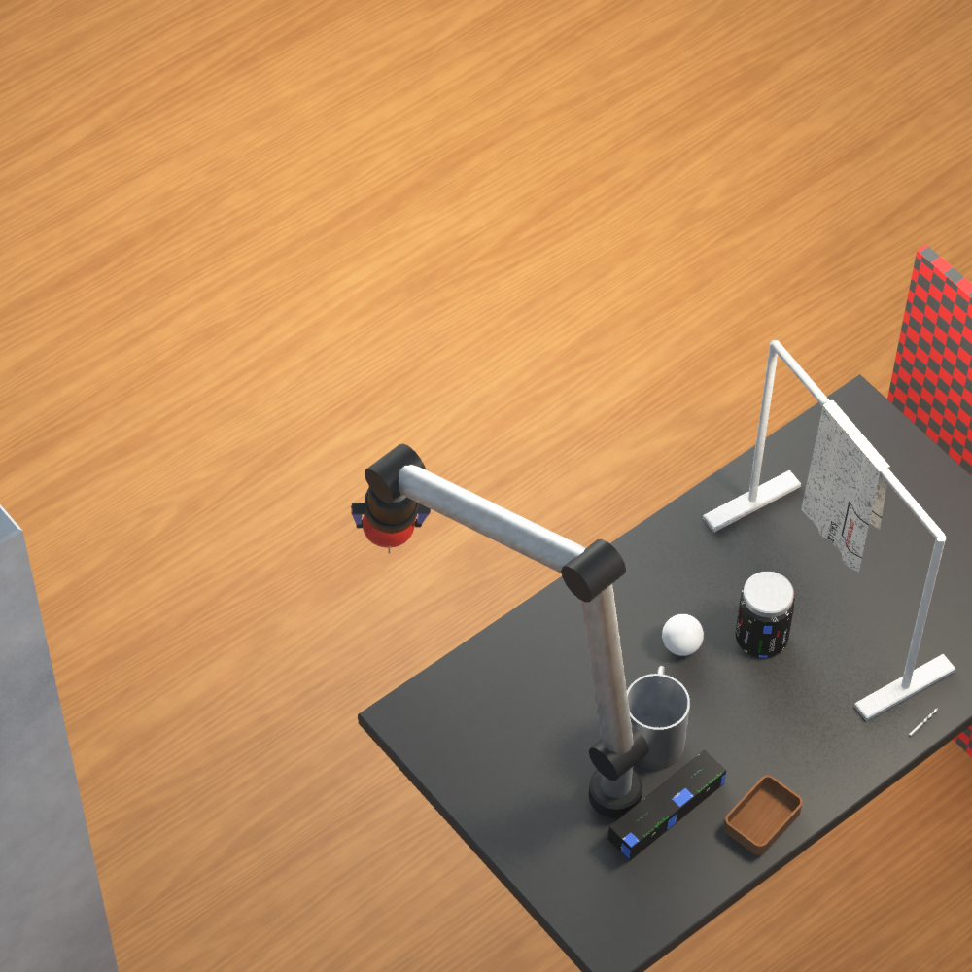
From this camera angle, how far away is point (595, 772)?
4.123 metres

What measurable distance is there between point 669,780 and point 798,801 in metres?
0.185

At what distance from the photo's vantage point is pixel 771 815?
412.0cm

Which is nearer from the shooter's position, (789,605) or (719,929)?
(789,605)

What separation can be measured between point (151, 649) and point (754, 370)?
1295 mm

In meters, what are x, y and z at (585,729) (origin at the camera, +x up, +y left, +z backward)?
(-0.350, -0.143, -4.201)

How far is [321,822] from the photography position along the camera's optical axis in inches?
200.09

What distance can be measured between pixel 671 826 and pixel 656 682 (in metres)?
0.203

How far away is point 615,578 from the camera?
3.750 meters

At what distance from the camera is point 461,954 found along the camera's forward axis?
16.204ft

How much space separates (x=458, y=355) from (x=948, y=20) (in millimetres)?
1373

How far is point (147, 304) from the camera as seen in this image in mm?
5742

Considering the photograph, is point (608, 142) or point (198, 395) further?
point (608, 142)

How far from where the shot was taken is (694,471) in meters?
5.520

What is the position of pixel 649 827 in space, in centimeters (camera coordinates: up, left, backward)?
(-47.5, -22.8, -406.6)

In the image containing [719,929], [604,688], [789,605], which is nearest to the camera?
[604,688]

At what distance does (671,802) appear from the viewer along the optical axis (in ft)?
13.418

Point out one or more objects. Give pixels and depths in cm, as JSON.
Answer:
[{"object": "ball", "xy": [682, 635], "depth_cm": 422.9}, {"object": "tray", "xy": [763, 815], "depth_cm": 412.0}]
